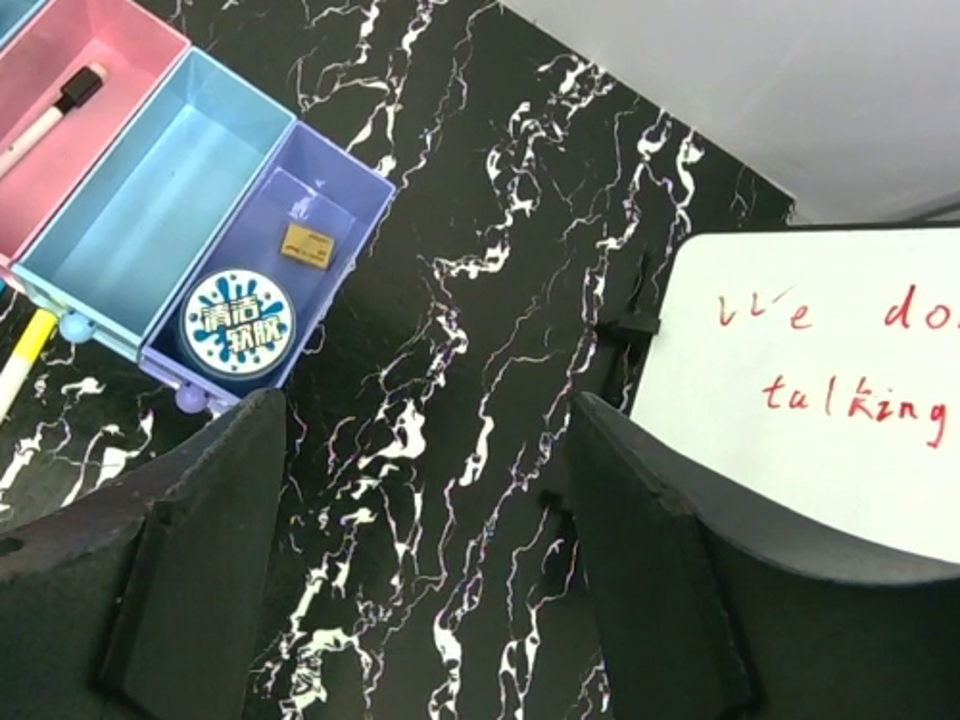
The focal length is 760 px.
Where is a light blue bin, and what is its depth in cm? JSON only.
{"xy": [116, 254], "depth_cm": 46.9}
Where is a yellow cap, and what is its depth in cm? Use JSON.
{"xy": [39, 331], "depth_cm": 44.4}
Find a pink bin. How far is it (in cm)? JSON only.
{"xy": [89, 24], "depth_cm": 47.3}
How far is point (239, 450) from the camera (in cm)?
11.6
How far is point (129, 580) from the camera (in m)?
0.07
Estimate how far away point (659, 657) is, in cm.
8.8
